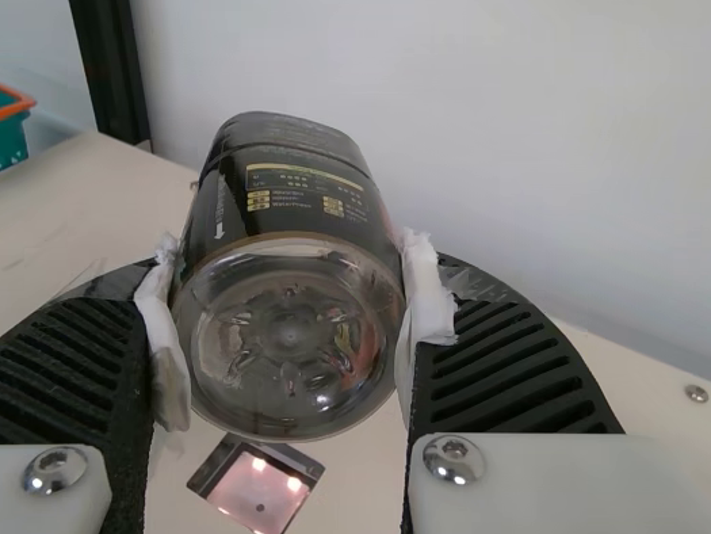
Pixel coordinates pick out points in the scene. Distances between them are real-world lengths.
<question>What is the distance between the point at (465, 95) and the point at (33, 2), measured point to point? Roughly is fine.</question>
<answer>Approximately 0.49 m.</answer>
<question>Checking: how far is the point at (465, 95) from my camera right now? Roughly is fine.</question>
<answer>Approximately 0.40 m.</answer>
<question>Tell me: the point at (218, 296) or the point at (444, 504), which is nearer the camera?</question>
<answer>The point at (444, 504).</answer>
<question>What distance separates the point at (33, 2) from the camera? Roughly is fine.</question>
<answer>Approximately 0.56 m.</answer>
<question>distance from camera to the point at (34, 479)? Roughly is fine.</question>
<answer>Approximately 0.06 m.</answer>
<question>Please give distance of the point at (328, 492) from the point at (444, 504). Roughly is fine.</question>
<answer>Approximately 0.26 m.</answer>
